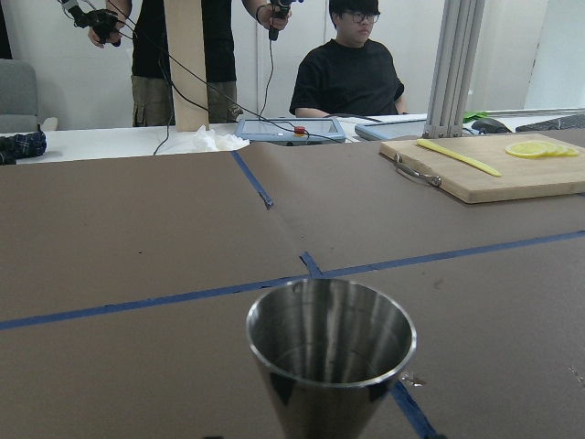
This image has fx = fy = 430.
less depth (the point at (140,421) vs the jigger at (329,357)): the jigger at (329,357)
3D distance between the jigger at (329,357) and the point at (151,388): 15cm
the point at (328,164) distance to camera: 65cm
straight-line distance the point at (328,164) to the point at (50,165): 41cm
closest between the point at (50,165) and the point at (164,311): the point at (164,311)
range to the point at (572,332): 30cm
